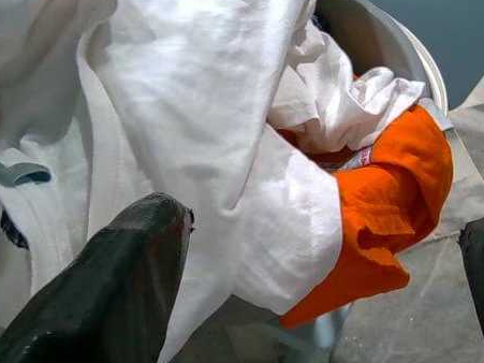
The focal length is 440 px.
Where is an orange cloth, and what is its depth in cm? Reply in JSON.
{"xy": [387, 209], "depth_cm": 28.9}
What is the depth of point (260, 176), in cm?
26.1
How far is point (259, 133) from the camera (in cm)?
26.8
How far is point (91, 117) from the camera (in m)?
0.26
